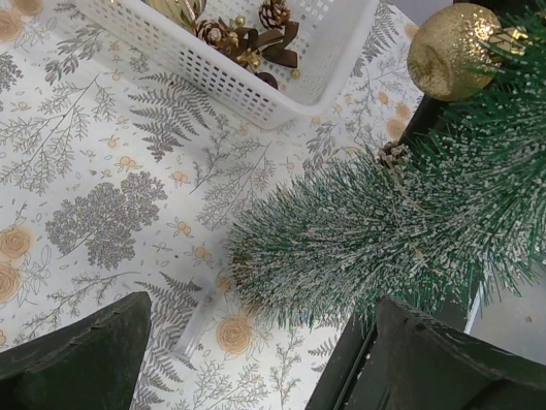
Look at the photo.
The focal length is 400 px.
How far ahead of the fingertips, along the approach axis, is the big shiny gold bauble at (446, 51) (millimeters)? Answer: The big shiny gold bauble at (446, 51): 80 millimeters.
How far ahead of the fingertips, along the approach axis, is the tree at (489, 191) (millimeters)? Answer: The tree at (489, 191): 47 millimeters.
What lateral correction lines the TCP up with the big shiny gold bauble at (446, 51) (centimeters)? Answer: It comes to 7.2 centimeters to the right.
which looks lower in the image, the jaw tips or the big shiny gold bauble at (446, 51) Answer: In the image, the jaw tips appear lower than the big shiny gold bauble at (446, 51).
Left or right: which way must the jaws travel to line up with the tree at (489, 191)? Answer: That's right.
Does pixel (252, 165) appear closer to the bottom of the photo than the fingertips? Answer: No.
